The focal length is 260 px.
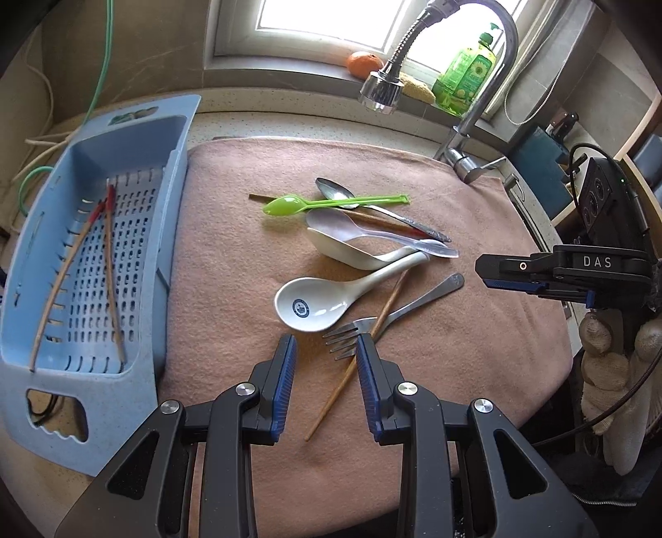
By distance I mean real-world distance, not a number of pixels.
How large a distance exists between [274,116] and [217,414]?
1.549 feet

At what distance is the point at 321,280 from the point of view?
0.651ft

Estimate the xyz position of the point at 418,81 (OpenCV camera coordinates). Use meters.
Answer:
(0.203, -0.428, 0.416)

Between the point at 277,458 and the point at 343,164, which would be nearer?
the point at 277,458

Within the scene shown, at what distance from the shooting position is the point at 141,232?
213mm

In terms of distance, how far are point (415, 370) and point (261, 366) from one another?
0.487 ft

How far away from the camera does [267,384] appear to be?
8.2 cm

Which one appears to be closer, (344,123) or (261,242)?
(261,242)

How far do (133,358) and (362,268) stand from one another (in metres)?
0.214

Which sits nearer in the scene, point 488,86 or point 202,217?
point 202,217

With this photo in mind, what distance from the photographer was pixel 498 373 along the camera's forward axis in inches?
8.32

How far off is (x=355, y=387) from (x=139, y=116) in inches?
14.57

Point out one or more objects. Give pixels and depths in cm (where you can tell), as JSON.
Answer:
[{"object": "fork", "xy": [414, 304], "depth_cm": 22.1}, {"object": "clear spoon", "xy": [339, 226]}, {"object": "blue basket", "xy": [104, 414]}, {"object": "loose chopstick", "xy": [393, 296], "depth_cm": 21.5}, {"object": "green soap bottle", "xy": [468, 75]}, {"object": "green spoon", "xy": [286, 206], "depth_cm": 22.2}]

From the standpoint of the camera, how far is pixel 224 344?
165 millimetres

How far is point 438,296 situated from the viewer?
0.235 meters

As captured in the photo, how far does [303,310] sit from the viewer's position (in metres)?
0.185

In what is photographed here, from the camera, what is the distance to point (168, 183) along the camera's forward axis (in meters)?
0.157

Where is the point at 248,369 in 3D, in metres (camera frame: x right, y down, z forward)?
(-0.054, 0.065, 0.162)
